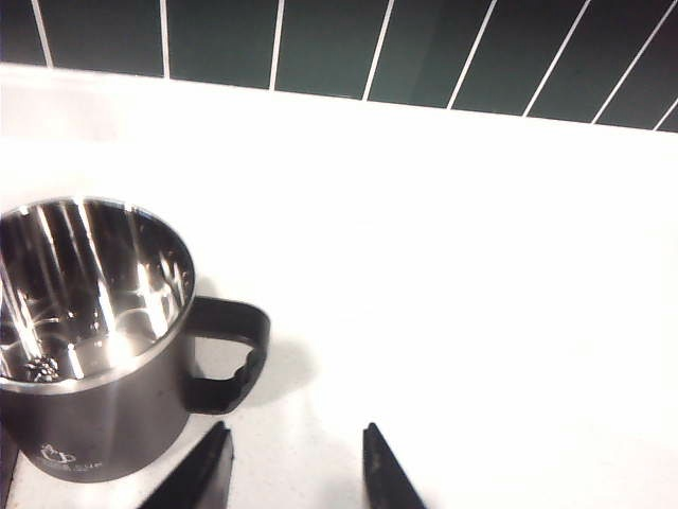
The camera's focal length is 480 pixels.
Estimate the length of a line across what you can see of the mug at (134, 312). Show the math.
Actual span ≈ 12.4 cm
Endpoints: (134, 207), (134, 471)
Span in pixels = 471 − 207 = 264 px
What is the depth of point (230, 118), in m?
0.38
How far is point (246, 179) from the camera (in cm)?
39.2
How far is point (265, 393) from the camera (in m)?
0.28
